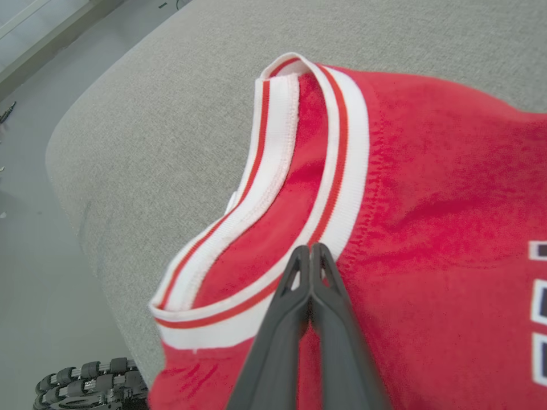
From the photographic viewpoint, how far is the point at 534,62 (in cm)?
17.1

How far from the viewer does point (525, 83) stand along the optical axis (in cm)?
16.3

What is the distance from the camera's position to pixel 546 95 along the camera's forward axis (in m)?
0.15

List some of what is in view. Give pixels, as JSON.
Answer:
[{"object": "garment", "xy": [426, 188]}]

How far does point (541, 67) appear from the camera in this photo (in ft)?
0.55
